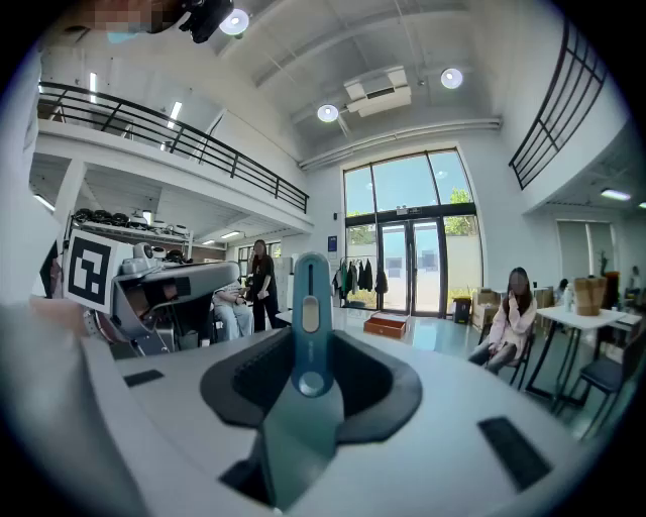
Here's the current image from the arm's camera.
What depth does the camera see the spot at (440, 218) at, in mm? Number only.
3010

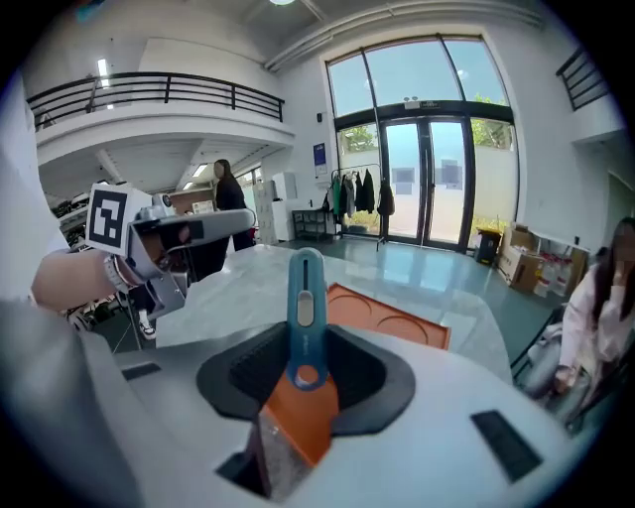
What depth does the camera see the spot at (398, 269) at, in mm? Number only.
1942

